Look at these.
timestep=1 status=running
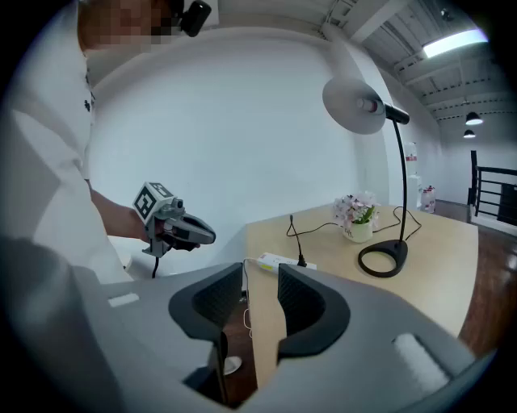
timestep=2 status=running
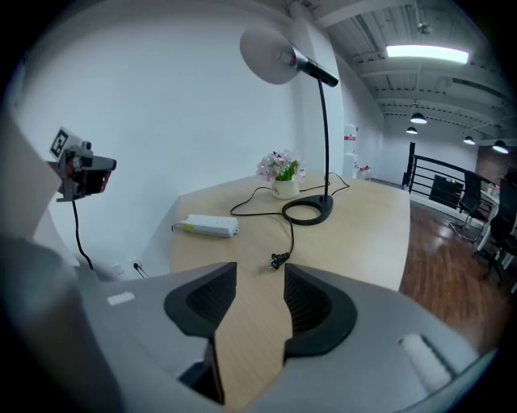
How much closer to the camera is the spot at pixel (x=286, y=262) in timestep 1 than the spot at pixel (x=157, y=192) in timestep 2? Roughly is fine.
30 centimetres
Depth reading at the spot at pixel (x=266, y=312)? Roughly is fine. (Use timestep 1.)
Approximately 24 centimetres
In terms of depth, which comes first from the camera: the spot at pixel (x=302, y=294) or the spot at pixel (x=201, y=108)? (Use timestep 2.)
The spot at pixel (x=302, y=294)
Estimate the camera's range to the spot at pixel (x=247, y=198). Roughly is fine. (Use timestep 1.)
Approximately 86 centimetres
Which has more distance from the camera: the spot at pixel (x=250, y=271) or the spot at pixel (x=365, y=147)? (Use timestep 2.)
The spot at pixel (x=365, y=147)
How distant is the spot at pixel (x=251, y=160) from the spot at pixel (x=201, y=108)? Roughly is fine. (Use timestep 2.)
Approximately 53 centimetres
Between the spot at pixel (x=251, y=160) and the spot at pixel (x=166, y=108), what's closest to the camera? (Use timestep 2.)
The spot at pixel (x=166, y=108)
